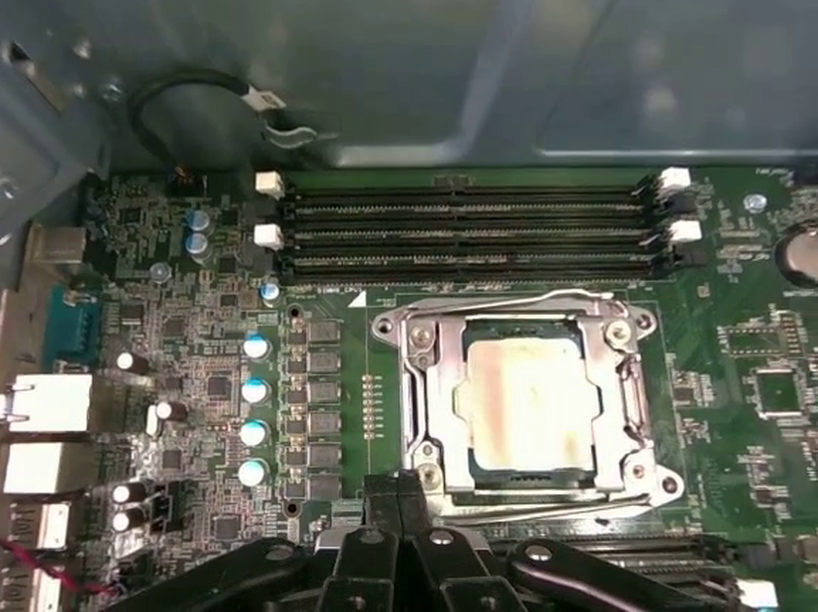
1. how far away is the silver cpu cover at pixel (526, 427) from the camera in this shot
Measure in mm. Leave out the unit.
185
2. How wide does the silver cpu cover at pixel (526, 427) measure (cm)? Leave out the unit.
8.3
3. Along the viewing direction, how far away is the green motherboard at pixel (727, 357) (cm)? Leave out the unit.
20.0
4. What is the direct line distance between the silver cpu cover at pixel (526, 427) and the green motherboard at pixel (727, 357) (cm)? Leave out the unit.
8.2
